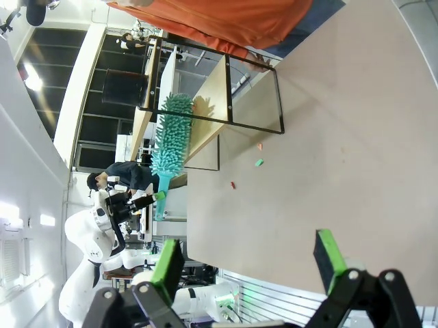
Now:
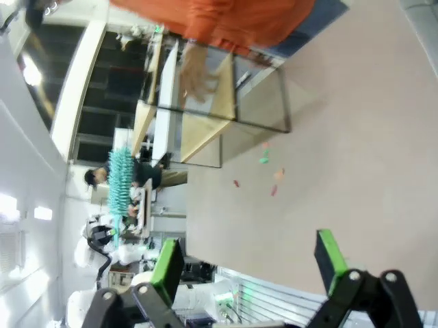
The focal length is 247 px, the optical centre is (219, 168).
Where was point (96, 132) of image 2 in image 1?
[97, 138]
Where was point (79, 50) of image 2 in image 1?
[78, 57]
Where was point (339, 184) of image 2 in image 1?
[333, 183]
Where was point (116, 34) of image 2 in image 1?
[116, 37]
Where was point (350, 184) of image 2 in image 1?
[343, 183]
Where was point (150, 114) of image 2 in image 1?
[146, 117]
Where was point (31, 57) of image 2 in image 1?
[32, 63]
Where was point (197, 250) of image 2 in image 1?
[199, 252]
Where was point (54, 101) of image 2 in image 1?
[55, 107]
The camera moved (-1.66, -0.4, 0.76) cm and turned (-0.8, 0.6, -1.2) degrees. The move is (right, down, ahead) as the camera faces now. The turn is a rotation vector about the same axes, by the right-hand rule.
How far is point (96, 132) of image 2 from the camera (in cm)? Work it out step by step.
Match in image 1: (97, 138)
Lens distortion: too large to triangulate
Estimated depth ≈ 508.1 cm
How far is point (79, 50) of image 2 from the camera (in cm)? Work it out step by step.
Match in image 1: (78, 57)
Lens distortion: too large to triangulate
Estimated depth ≈ 469.5 cm
